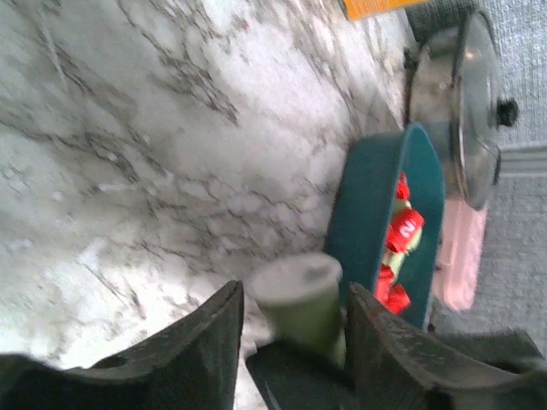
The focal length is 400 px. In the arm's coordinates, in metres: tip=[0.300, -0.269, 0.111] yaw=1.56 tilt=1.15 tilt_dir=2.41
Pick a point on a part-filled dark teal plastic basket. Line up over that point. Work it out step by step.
Part-filled dark teal plastic basket: pixel (376, 161)
Going straight down, the gripper lands at: (120, 263)
Gap right in the picture: about 0.237 m
Gap up in the picture: about 0.067 m
Picture right, in the arm's axes = (cos(yaw), sin(yaw)) = (cos(1.56), sin(1.56)) = (0.011, 1.000)
Picture up, in the arm's axes = (-sin(yaw), cos(yaw)) = (-1.000, 0.011)
Move = gap right * picture right + gap up * picture up = 0.237 * (0.011, 1.000) + 0.067 * (-1.000, 0.011) = (-0.064, 0.238) m
Target = tip + move = (0.300, -0.269) + (-0.064, 0.238) = (0.236, -0.031) m
Distance to move = sqrt((-0.064)^2 + 0.238^2) = 0.246 m
Lined up before the move (within 0.02 m)? 0.246 >= 0.02, so no
